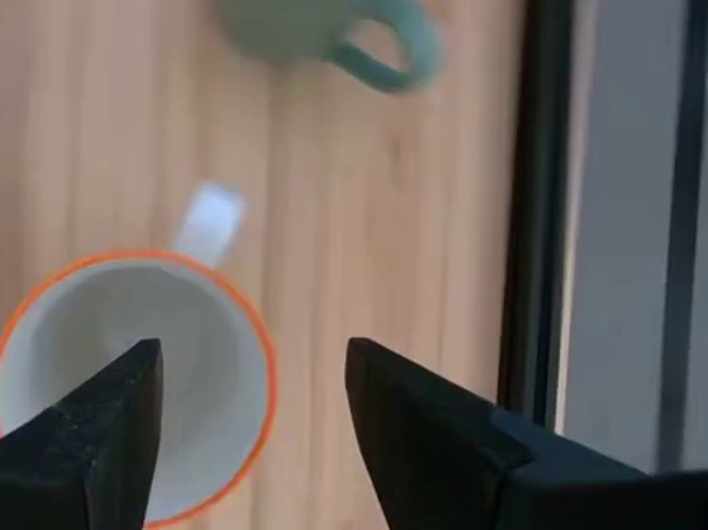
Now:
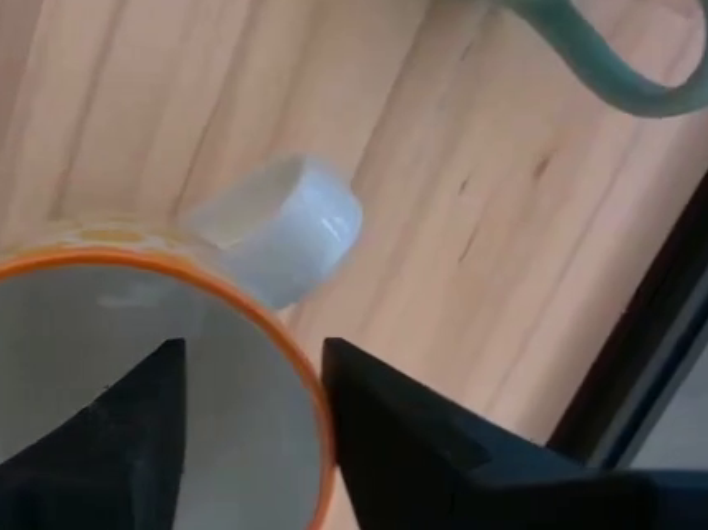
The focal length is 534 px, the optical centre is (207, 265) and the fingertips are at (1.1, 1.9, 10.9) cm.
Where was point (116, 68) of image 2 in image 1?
[85, 164]
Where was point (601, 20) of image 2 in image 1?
[368, 48]
